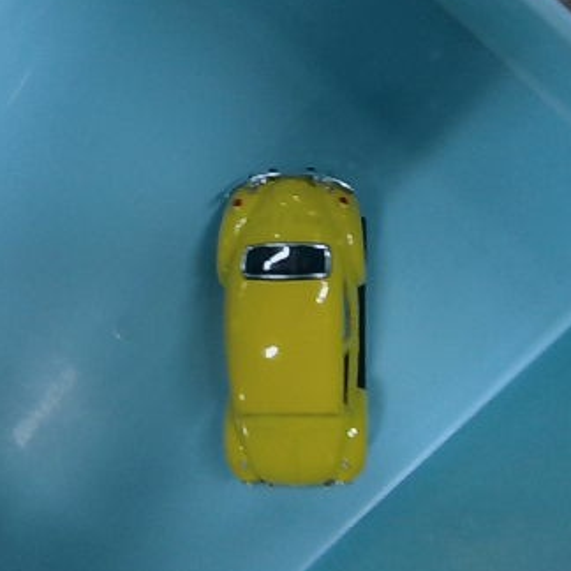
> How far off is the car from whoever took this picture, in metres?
About 0.241 m
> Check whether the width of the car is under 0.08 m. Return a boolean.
True
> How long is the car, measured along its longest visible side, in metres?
About 0.097 m
